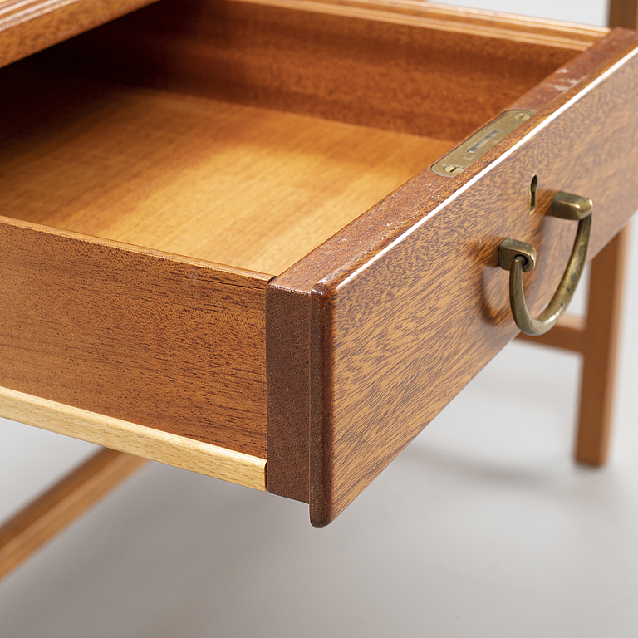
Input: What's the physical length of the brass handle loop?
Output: 7.0 centimetres
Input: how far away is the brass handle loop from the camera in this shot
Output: 68.3 centimetres
